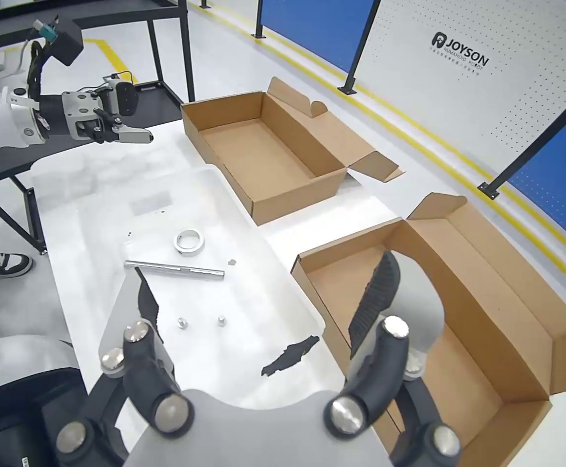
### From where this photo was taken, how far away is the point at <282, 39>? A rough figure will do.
The photo places the point at <282, 39> at a depth of 2335 millimeters.

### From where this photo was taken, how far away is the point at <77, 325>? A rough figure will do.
The photo places the point at <77, 325> at a depth of 281 millimeters.

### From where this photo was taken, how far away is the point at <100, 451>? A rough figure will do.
The photo places the point at <100, 451> at a depth of 55 millimeters.

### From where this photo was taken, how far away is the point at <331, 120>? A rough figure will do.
The photo places the point at <331, 120> at a depth of 678 millimeters.

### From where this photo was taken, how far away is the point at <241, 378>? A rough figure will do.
The photo places the point at <241, 378> at a depth of 290 millimeters.

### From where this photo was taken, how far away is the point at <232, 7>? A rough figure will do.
The photo places the point at <232, 7> at a depth of 2584 millimeters.

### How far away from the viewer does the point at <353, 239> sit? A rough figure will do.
From where the picture was taken, the point at <353, 239> is about 377 millimeters away.

